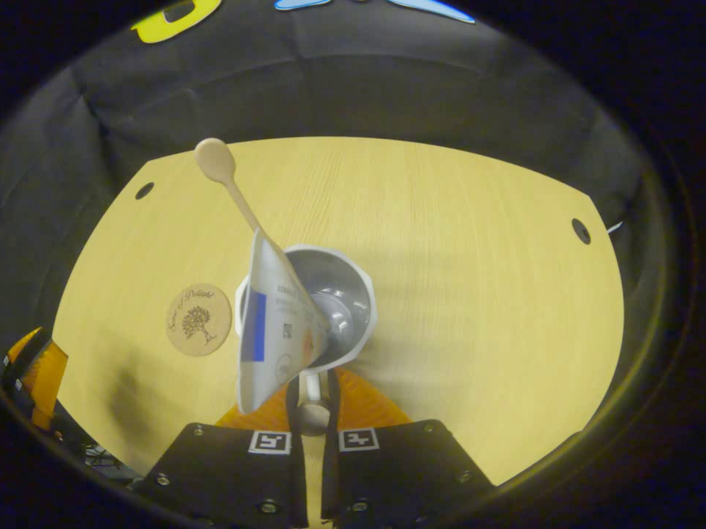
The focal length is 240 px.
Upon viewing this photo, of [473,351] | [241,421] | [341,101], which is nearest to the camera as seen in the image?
[241,421]

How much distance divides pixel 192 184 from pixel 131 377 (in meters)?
0.396

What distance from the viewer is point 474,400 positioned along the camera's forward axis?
18.4 centimetres

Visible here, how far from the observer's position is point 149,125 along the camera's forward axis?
1.165 ft

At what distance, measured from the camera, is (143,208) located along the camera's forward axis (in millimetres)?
327

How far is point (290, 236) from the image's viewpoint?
0.929 feet

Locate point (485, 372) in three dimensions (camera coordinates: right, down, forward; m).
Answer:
(0.148, 0.126, 0.199)

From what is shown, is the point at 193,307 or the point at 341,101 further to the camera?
the point at 341,101

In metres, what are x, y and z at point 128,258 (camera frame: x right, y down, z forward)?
(-0.372, -0.014, 0.264)

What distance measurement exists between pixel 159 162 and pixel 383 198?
1.975 feet

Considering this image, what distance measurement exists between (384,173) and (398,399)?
34.2 centimetres

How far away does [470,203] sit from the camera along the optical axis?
31.1cm

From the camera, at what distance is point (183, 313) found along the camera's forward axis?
221 millimetres

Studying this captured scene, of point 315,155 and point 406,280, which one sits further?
point 315,155

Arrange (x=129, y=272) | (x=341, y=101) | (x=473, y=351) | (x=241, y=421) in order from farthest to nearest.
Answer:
(x=341, y=101), (x=129, y=272), (x=473, y=351), (x=241, y=421)

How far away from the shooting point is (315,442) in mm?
163

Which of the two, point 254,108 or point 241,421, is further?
point 254,108

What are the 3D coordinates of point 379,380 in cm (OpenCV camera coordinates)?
(2.9, 12.4, 20.1)

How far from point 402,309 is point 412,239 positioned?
0.325ft

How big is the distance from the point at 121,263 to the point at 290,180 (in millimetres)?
340

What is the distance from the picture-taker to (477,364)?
0.672 ft

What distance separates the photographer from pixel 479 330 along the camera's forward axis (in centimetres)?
22.3

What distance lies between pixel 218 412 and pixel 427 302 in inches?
10.19
